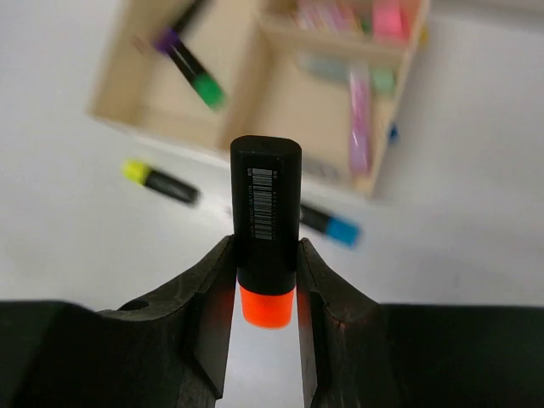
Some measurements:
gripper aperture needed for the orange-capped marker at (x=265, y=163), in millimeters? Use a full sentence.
To grasp the orange-capped marker at (x=265, y=163), the gripper must open about 24 millimeters.
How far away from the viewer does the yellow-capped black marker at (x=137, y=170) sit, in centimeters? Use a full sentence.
Measured from the camera, the yellow-capped black marker at (x=137, y=170) is 44.1 centimeters away.
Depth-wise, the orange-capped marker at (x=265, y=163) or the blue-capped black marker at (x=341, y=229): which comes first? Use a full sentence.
Of the orange-capped marker at (x=265, y=163) and the blue-capped black marker at (x=341, y=229), the one in front from the camera's view is the orange-capped marker.
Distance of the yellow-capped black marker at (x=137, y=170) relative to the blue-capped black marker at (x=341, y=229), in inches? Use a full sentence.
The distance of the blue-capped black marker at (x=341, y=229) from the yellow-capped black marker at (x=137, y=170) is about 10.9 inches.
